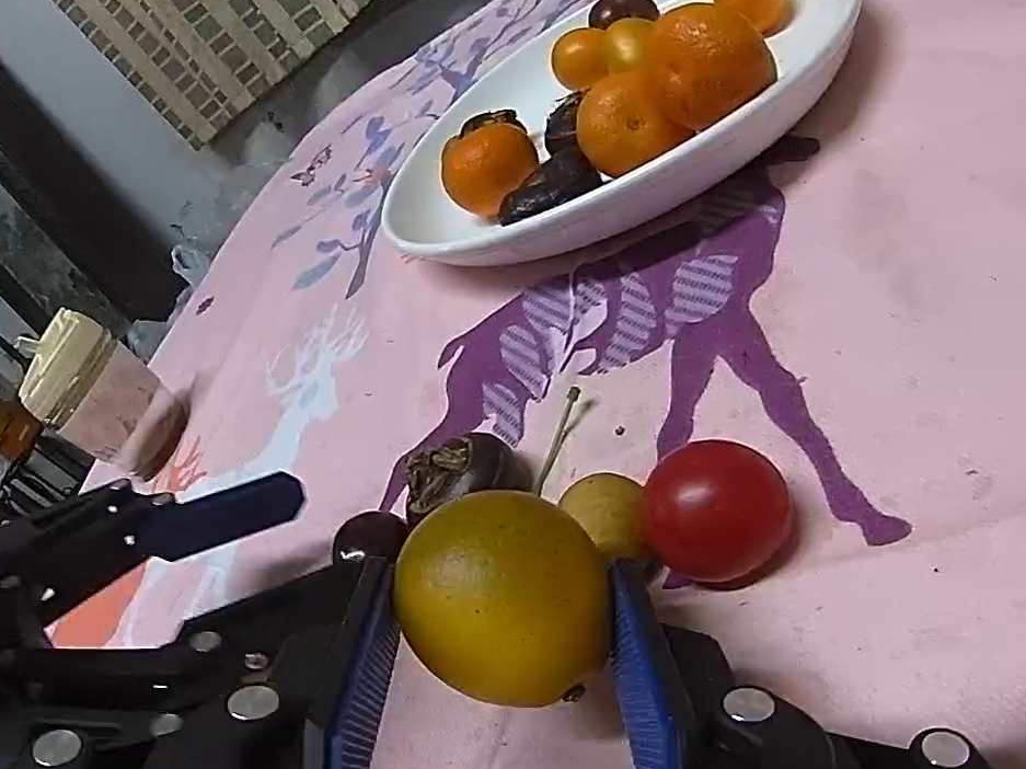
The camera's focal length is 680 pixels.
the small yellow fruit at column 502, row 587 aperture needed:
0.037 meters
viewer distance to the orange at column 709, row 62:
0.180 meters
